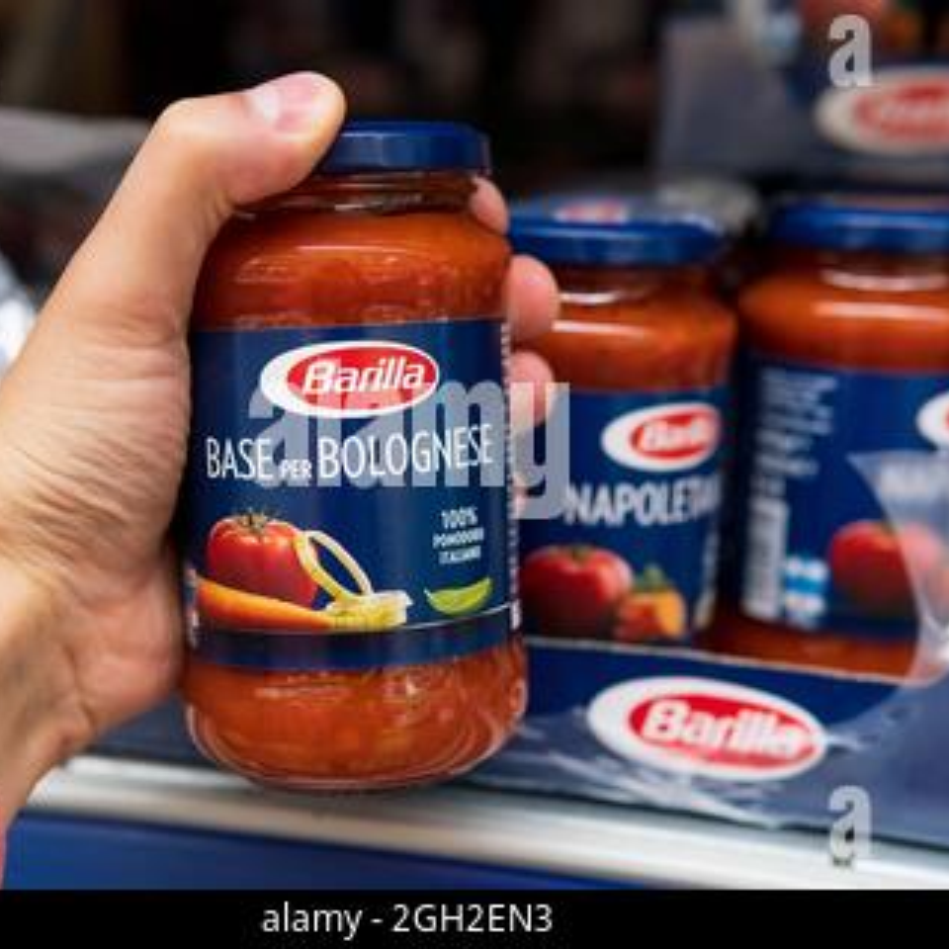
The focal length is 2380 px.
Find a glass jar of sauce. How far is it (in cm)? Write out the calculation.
Location: (354, 473)
Edge pixels: (342, 787), (372, 123)
Size in the image = √((372 - 342)² + (787 - 123)²) = 665 px
True size ≈ 14.5 cm
Distance from the camera = focal length · true size / size in the image = 2380 · 14.5 / 665 = 51.9 cm
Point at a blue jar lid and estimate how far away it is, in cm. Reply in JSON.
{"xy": [900, 223], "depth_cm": 58.9}
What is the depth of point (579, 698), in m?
0.580
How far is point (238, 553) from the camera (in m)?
0.521
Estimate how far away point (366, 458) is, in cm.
51.2
